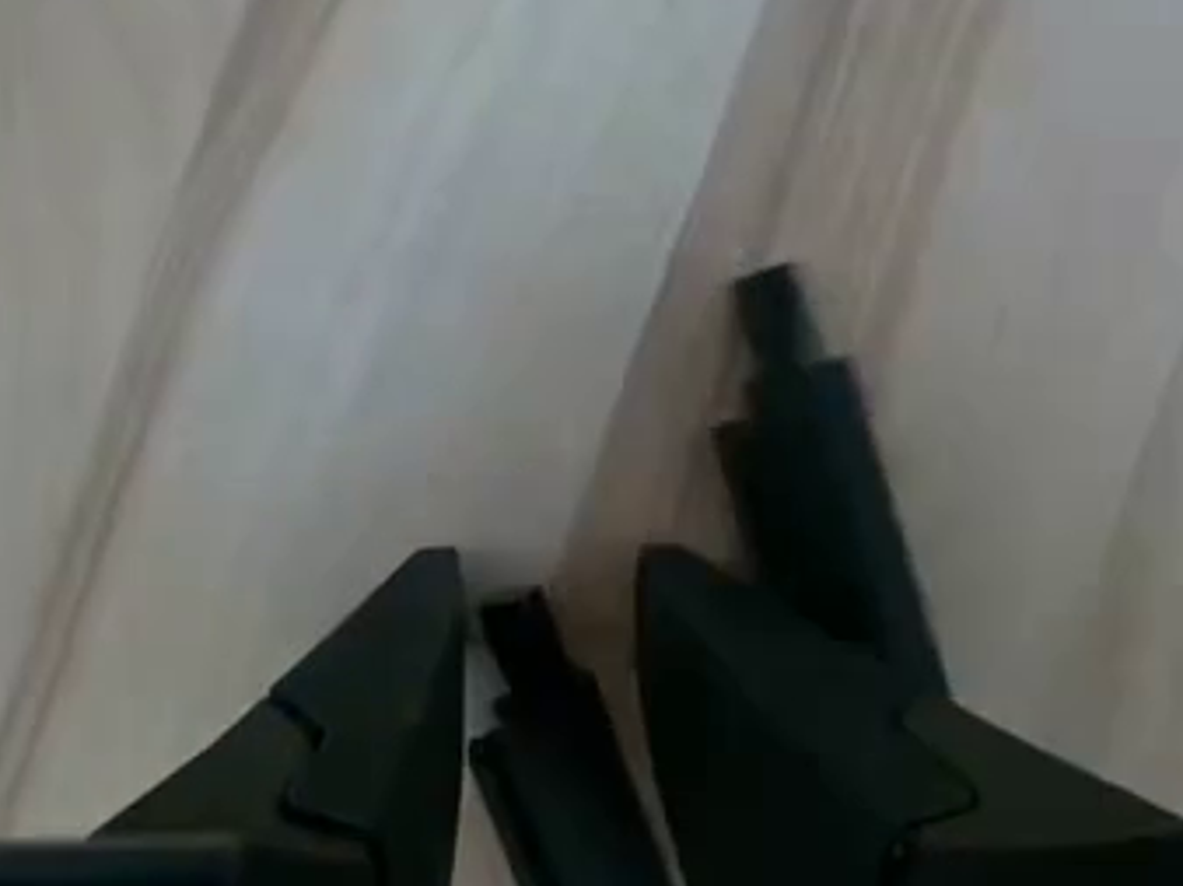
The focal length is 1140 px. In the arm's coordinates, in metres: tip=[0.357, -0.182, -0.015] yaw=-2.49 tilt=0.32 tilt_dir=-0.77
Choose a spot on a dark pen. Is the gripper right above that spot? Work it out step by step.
Dark pen: at (540, 761)
Where the gripper would land: (540, 584)
Offset right in the image ≈ -0.001 m
Offset up in the image ≈ -0.011 m
Image right, in the arm's axes = (cos(yaw), sin(yaw)) = (cos(-2.49), sin(-2.49)) = (-0.795, -0.606)
Image up, in the arm's axes = (-sin(yaw), cos(yaw)) = (0.606, -0.795)
Move = offset right × image right + offset up × image up = -0.001 × (-0.795, -0.606) + (-0.011) × (0.606, -0.795) = (-0.006, 0.009) m
New position = tip + move = (0.357, -0.182) + (-0.006, 0.009) = (0.351, -0.173) m
Distance to move = √((-0.006)² + 0.009²) = 0.011 m
Lined up (within 0.02 m)? 0.011 < 0.02, so yes
